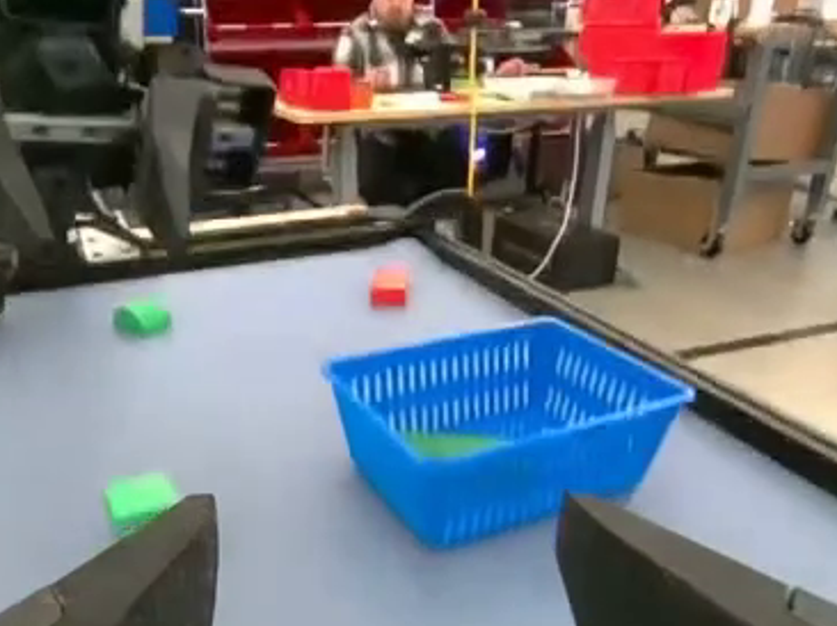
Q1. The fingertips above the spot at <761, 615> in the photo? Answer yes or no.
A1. Yes.

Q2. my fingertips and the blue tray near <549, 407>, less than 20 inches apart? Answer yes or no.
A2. Yes.

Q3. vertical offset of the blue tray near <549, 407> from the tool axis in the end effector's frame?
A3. Down: 10.2 centimetres.

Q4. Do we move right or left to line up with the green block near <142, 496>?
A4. Left.

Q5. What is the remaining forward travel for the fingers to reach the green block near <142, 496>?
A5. 19.5 centimetres.

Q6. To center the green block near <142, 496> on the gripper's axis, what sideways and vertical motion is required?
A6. Left: 8.8 centimetres, down: 10.1 centimetres.

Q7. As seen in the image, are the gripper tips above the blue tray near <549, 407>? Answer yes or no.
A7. No.

